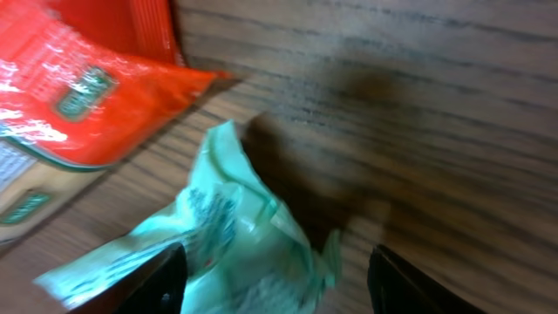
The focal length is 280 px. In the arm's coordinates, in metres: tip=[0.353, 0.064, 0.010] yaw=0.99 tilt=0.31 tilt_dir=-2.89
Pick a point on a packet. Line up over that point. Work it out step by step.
Packet: at (258, 271)
Spot straight below the gripper: (275, 259)
Offset right in the image ≈ -0.004 m
Offset up in the image ≈ 0.000 m
Image right, in the arm's axes = (cos(yaw), sin(yaw)) = (cos(0.99), sin(0.99)) = (0.549, 0.836)
Image up, in the arm's axes = (-sin(yaw), cos(yaw)) = (-0.836, 0.549)
Move = offset right × image right + offset up × image up = -0.004 × (0.549, 0.836) + 0.000 × (-0.836, 0.549) = (-0.002, -0.003) m
New position = tip + move = (0.353, 0.064) + (-0.002, -0.003) = (0.351, 0.061) m
Length of the move = √((-0.002)² + (-0.003)²) = 0.004 m
Lined up already (within 0.02 m)? 0.004 < 0.02, so yes
